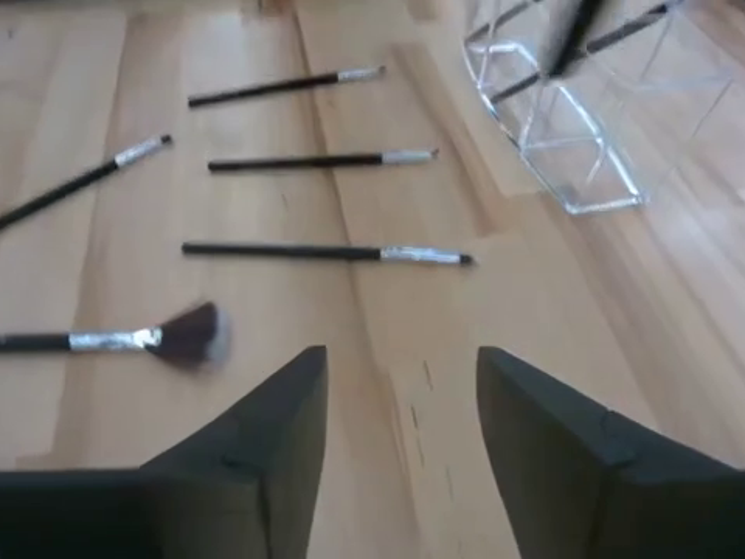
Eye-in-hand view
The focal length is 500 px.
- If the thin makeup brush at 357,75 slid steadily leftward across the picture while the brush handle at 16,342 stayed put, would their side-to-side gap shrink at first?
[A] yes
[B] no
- A
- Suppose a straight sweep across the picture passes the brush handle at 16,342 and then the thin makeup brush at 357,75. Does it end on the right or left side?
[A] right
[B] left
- A
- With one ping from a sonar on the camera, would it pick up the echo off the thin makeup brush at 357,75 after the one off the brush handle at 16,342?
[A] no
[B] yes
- B
